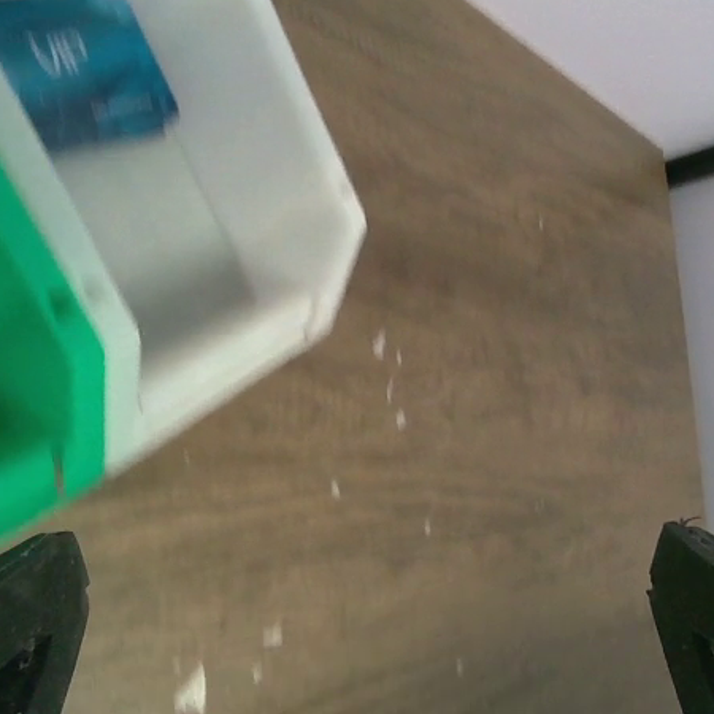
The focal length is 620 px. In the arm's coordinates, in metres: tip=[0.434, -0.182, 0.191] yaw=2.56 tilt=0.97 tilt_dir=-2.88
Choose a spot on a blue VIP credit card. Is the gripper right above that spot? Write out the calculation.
Blue VIP credit card: pixel (81, 69)
Where the gripper would land: (20, 523)
Gap right in the picture ≈ -0.004 m
Gap up in the picture ≈ 0.172 m
Picture right, in the arm's axes = (cos(yaw), sin(yaw)) = (cos(2.56), sin(2.56)) = (-0.836, 0.549)
Picture up, in the arm's axes = (-sin(yaw), cos(yaw)) = (-0.549, -0.836)
Move = gap right · picture right + gap up · picture up = -0.004 · (-0.836, 0.549) + 0.172 · (-0.549, -0.836) = (-0.091, -0.146) m
Target = tip + move = (0.434, -0.182) + (-0.091, -0.146) = (0.343, -0.328) m
Distance to move = √((-0.091)² + (-0.146)²) = 0.172 m
Lined up (within 0.02 m)? 0.172 ≥ 0.02, so no
